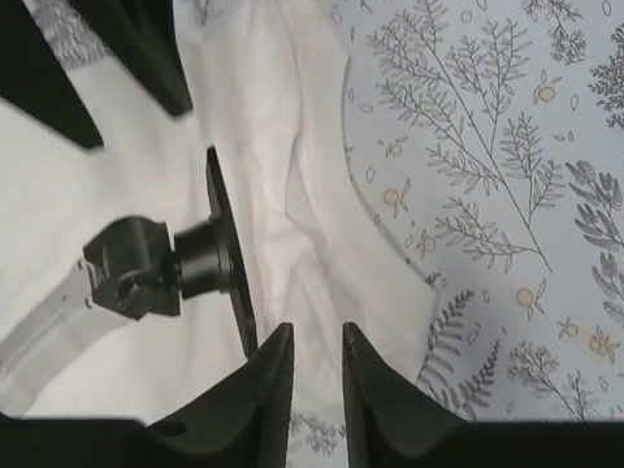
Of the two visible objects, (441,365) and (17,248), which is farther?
(17,248)

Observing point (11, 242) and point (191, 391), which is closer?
point (191, 391)

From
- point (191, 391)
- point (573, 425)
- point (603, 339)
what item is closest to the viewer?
point (573, 425)

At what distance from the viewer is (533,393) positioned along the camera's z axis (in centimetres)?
25.1

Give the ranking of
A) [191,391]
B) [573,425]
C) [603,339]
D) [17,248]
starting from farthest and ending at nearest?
[17,248], [191,391], [603,339], [573,425]

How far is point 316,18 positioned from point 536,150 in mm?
148

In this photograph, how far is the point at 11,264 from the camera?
0.302 meters

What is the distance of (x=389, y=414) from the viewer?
0.263 feet

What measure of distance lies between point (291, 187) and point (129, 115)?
11.5 cm

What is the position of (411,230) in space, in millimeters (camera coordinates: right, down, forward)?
(54, -2, 279)

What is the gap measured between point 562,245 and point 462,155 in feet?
0.229

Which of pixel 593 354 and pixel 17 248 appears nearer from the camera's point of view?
pixel 593 354

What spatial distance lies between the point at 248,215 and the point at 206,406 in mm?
213

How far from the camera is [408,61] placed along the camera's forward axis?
0.959 feet

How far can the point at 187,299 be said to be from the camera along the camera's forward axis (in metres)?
0.279

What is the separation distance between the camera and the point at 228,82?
1.022 feet

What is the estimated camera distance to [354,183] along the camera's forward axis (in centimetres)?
29.2

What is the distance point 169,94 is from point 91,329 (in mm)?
156

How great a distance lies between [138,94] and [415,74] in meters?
0.171

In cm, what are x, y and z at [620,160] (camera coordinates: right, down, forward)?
(15.6, -3.7, 25.5)

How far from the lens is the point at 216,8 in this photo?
13.06 inches

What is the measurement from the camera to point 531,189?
10.44 inches

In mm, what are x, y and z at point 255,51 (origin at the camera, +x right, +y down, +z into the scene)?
(-34, -110, 316)
